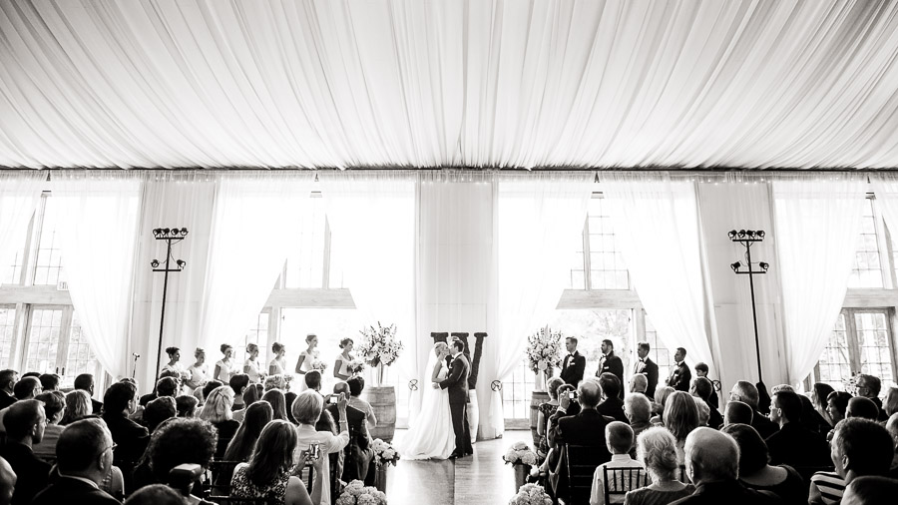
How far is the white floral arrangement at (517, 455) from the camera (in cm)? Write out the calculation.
Edge pixels: (502, 456), (537, 456)
True size: about 26.0 cm
Size in the image = 537 - 502 = 35 px
Focal length: about 560 px
Distance from the camera = focal length * true size / size in the image = 560 * 26.0 / 35 = 416.0 cm
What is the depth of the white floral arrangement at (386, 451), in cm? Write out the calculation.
Edge pixels: (371, 451), (397, 451)
True size: about 20.5 cm
Size in the image = 397 - 371 = 26 px
Distance from the camera = focal length * true size / size in the image = 560 * 20.5 / 26 = 441.5 cm
